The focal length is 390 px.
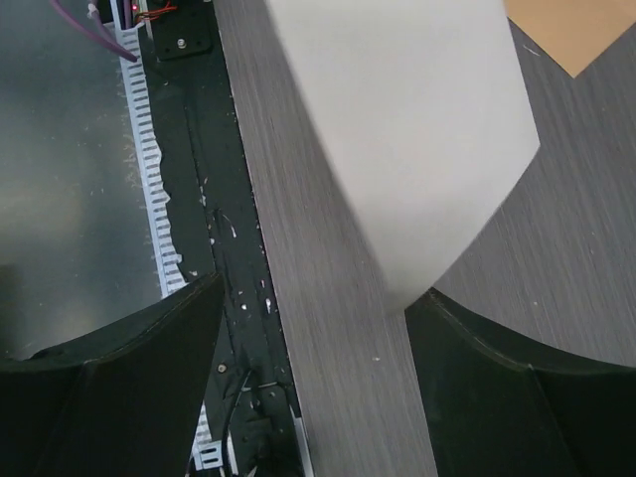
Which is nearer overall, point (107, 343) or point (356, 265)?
point (107, 343)

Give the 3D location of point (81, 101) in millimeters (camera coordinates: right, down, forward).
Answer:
(-295, -169, 478)

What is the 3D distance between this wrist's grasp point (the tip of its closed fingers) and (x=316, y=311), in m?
0.305

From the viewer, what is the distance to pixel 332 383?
438mm

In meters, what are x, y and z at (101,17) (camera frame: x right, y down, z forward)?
(-0.279, -0.283, 0.493)

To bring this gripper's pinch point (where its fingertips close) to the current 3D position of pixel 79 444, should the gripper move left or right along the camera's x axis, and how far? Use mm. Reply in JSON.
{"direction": "left", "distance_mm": 38}

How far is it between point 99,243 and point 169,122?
167 mm

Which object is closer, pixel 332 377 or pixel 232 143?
pixel 332 377

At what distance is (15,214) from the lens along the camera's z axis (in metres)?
0.465

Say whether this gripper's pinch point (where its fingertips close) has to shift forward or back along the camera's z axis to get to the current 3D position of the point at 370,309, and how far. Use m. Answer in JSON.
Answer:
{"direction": "forward", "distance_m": 0.297}

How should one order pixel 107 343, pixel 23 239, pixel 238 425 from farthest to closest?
pixel 23 239
pixel 238 425
pixel 107 343

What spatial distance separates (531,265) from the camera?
1.469ft

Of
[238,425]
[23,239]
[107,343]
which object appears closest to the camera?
[107,343]

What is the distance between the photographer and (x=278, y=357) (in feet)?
1.454

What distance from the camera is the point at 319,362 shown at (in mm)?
441

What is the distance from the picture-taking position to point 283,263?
1.491ft

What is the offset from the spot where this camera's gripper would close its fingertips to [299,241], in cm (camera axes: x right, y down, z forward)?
(-2.1, -1.3, 30.7)

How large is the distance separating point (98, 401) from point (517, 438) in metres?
0.073

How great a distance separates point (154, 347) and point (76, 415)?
2.8 cm

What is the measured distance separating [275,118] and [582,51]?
15.23 inches

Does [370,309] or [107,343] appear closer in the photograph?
[107,343]

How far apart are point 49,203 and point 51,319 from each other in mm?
139

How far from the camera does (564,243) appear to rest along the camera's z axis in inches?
17.71

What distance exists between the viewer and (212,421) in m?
0.434

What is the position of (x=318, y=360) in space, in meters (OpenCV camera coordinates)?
(-0.001, 0.139, 0.442)

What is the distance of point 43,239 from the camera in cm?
46.1

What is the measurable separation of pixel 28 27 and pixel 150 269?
35.3 centimetres
